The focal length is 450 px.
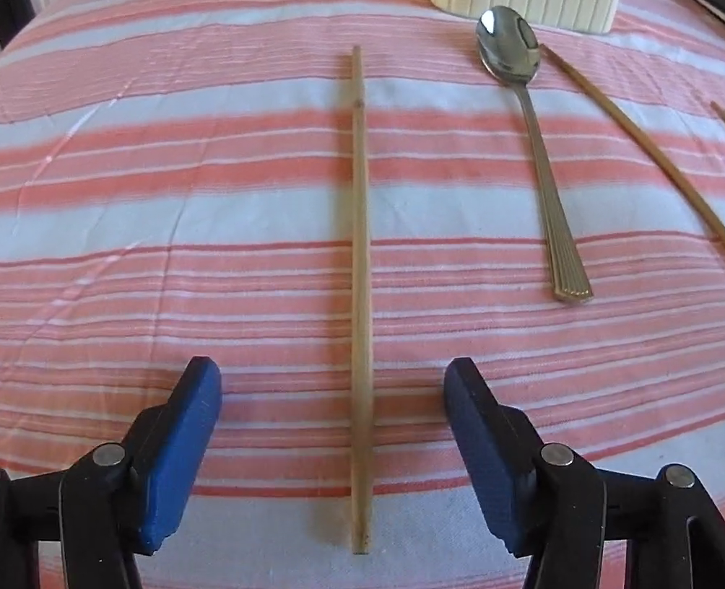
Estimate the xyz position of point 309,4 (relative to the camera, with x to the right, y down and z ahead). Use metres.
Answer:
(-0.034, -0.199, 0.260)

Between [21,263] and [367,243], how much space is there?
0.136 meters

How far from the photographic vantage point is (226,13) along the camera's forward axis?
9.95 inches

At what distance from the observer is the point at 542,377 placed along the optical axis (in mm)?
126

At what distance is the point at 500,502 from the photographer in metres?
0.076

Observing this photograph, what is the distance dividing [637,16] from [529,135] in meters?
0.304

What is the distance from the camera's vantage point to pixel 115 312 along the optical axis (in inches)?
5.11

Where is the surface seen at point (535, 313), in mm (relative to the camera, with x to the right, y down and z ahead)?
(57, 7, 139)

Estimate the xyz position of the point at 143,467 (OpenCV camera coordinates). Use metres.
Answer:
(-0.039, 0.033, 0.071)

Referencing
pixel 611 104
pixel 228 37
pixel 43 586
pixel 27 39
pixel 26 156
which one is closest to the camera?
pixel 43 586

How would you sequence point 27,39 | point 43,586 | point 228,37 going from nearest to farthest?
point 43,586 → point 228,37 → point 27,39

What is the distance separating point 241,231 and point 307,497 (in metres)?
0.092

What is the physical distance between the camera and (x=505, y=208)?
16.4 centimetres

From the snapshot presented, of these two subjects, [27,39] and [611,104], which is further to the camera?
[27,39]

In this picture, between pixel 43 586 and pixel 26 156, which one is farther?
pixel 26 156

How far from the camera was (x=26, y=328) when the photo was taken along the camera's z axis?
12.3cm

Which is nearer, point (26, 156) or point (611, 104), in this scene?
point (26, 156)

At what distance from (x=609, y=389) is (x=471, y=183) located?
9.4 centimetres

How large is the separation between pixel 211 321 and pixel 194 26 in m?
0.225

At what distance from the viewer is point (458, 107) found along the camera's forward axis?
19.9 cm

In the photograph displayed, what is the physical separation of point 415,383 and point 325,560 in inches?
2.15

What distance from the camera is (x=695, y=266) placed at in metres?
0.152

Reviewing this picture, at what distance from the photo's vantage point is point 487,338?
13.3cm
